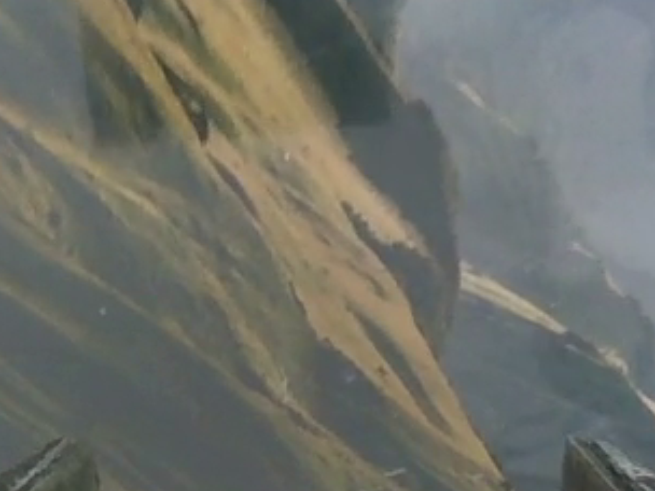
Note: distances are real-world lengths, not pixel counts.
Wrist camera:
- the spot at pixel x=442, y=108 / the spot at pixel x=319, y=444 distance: 106 millimeters.
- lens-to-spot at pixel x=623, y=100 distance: 239 millimeters.
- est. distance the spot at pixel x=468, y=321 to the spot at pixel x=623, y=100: 72 millimeters.
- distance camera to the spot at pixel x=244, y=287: 251 millimeters.
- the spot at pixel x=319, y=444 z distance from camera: 275 millimeters.
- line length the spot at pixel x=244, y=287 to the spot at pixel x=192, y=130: 45 millimeters.
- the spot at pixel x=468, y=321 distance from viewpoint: 262 millimeters.
